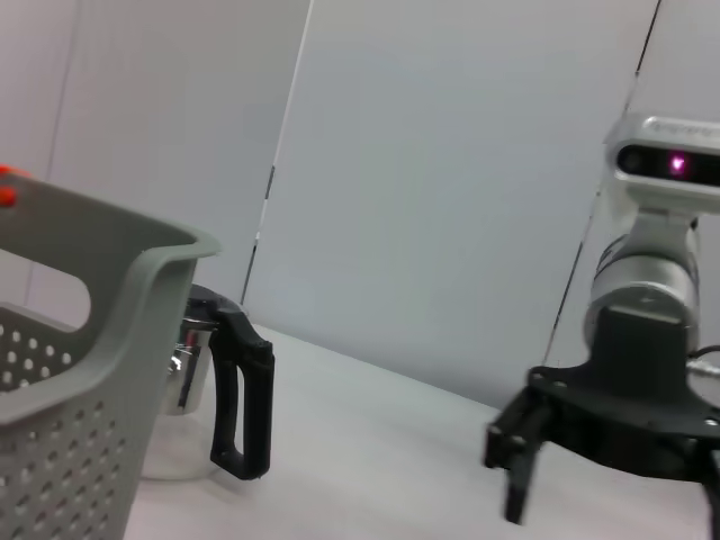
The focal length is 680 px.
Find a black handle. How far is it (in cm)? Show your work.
Position in the image: (236, 343)
Edge pixels: (241, 312), (241, 478)
Apparent span = 478 - 312 = 166 px
Physical span: about 11.0 cm
Distance = focal length * physical span / apparent span = 680 * 11.0 / 166 = 45.1 cm
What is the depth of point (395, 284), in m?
0.859
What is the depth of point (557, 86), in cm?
79.8
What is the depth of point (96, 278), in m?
0.305
